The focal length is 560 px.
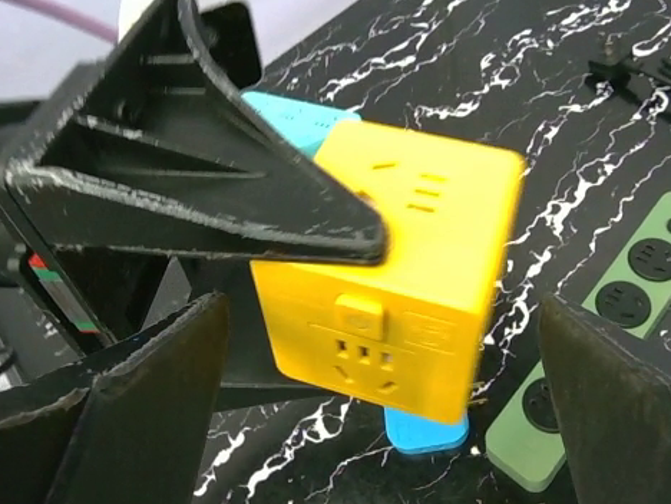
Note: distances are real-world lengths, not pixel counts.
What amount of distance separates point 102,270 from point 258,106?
44.9 cm

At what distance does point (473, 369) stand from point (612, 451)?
0.045 metres

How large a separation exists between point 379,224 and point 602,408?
6.1 centimetres

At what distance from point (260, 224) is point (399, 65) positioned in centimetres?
53.6

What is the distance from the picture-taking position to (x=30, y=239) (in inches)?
5.40

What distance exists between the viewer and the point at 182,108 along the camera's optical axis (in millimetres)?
164

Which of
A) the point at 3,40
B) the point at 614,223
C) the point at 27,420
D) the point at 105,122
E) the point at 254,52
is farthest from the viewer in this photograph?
the point at 3,40

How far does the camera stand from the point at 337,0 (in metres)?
0.748

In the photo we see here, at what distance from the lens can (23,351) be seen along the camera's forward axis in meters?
0.539

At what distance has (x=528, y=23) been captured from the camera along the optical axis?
603 mm

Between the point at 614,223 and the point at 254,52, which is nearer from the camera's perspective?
the point at 254,52

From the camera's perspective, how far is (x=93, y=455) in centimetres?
8.7

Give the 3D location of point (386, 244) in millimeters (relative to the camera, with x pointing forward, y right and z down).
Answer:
(130, 12, -2)

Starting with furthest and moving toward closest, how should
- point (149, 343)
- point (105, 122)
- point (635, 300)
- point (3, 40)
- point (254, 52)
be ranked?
1. point (3, 40)
2. point (635, 300)
3. point (254, 52)
4. point (105, 122)
5. point (149, 343)

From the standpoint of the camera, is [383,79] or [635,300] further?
[383,79]

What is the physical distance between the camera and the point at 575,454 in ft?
0.382

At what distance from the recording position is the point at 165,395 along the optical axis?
0.113 meters

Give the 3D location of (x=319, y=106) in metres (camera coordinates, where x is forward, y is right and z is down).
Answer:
(0.563, -0.016, -0.145)

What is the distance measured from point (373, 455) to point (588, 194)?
0.916 ft

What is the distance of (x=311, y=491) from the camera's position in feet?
1.302

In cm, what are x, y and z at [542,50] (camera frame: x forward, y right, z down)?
(57.4, 22.1, -21.4)

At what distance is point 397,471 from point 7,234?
298 millimetres

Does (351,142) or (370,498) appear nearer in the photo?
(351,142)
